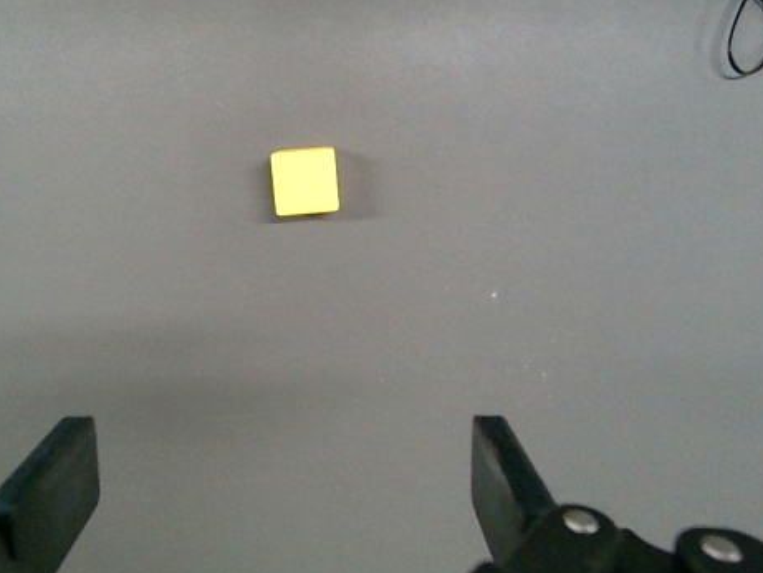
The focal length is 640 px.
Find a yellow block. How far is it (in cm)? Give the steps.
Location: (303, 173)
Endpoints: (302, 150), (307, 214)
Size in the image = sqrt((307 - 302)^2 + (214 - 150)^2) = 64 px
True size: about 5.0 cm
Depth = focal length * true size / size in the image = 640 * 5.0 / 64 = 50.0 cm
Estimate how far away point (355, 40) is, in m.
0.541
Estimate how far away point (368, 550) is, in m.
0.598
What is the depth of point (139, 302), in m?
0.573
